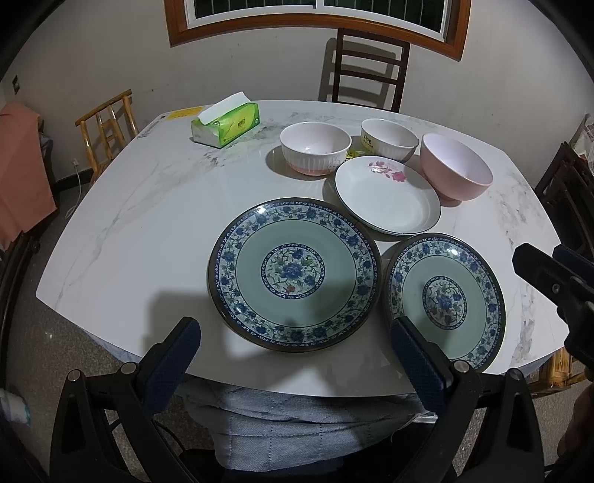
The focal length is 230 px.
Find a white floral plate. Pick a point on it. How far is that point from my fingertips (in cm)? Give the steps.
Where the fingertips would meet: at (295, 311), depth ≈ 13.1 cm
White floral plate: at (296, 270), depth ≈ 26.6 cm
Ahead = object depth - fingertip depth = 26.6 - 13.1 = 13.5 cm
Right of the fingertips ≈ 0.0 cm
Down from the fingertips ≈ -1.3 cm
Distance = √(ahead² + right² + down²) = √(13.5² + 0.0² + (-1.3)²) = 13.6 cm
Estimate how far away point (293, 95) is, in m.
1.011
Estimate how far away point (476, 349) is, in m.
0.196
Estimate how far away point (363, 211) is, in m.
0.322
